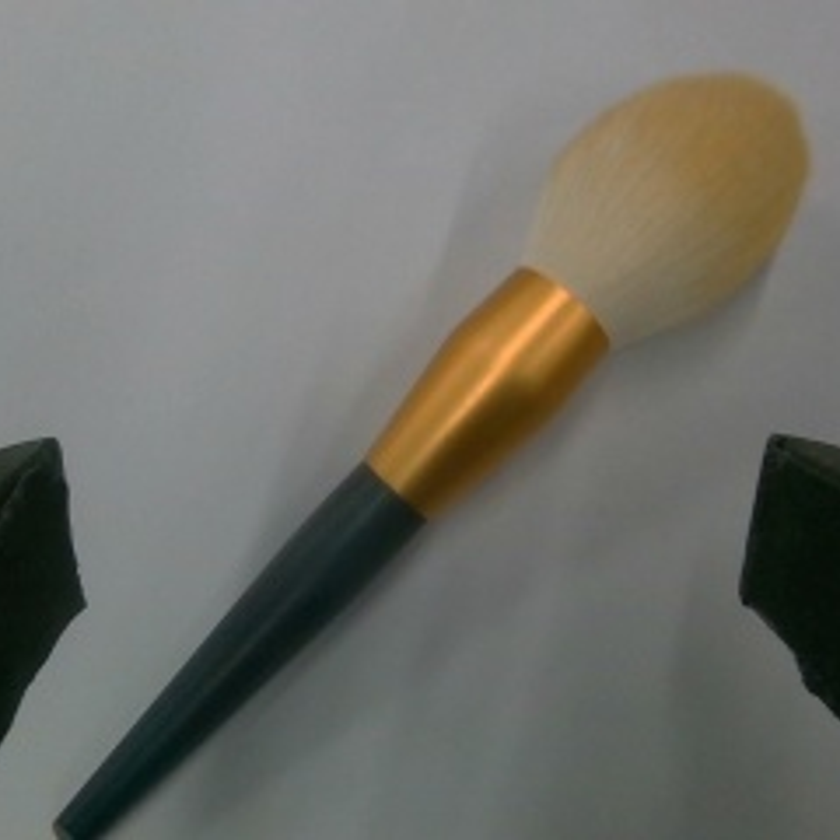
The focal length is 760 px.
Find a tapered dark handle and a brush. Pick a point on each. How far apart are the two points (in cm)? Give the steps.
Tapered dark handle: pixel (362, 523), depth ≈ 13.8 cm
Brush: pixel (677, 180), depth ≈ 12.1 cm
Gap in the image plane ≈ 7.6 cm
Depth gap = 13.8 − 12.1 = 1.7 cm
Distance = √(gap in the image plane² + depth gap²) = √(7.6² + 1.7²) = 7.8 cm
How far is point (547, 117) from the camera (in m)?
0.164
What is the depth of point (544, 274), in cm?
13.1
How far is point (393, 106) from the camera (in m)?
0.169
